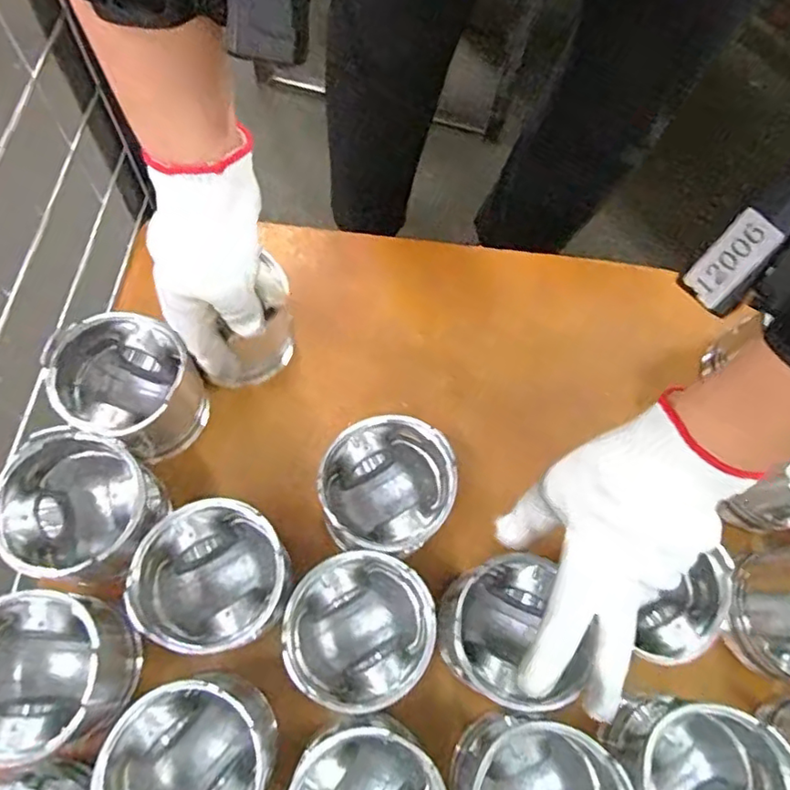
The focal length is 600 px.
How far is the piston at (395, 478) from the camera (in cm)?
42.3
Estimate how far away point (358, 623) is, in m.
0.346
